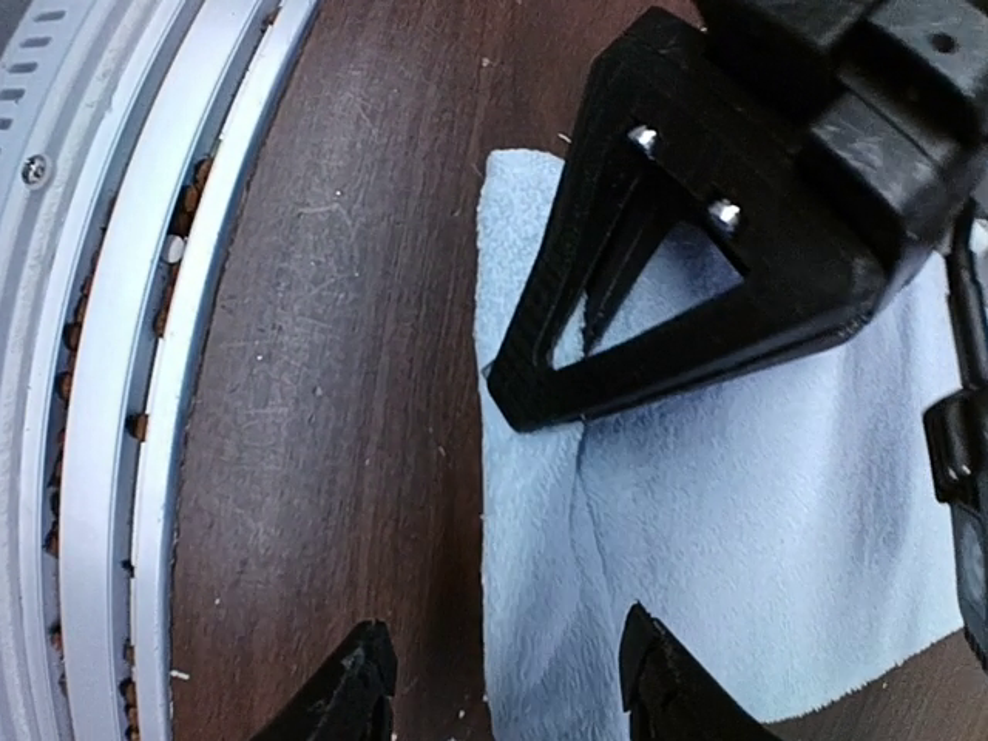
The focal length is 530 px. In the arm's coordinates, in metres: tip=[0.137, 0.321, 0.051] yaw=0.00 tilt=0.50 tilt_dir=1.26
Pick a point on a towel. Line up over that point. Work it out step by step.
Towel: at (760, 505)
Where the gripper would land: (492, 600)
Gap right in the picture ≈ 0.080 m
Gap up in the picture ≈ 0.016 m
Picture right, in the arm's axes = (cos(yaw), sin(yaw)) = (cos(0.00), sin(0.00)) = (1.000, 0.000)
Picture up, in the arm's axes = (-sin(yaw), cos(yaw)) = (0.000, 1.000)
Move = gap right × picture right + gap up × picture up = 0.080 × (1.000, 0.000) + 0.016 × (0.000, 1.000) = (0.080, 0.016) m
New position = tip + move = (0.137, 0.321) + (0.080, 0.016) = (0.217, 0.337) m
Distance to move = √(0.080² + 0.016²) = 0.082 m
Already lined up (within 0.02 m)? 0.082 ≥ 0.02, so no
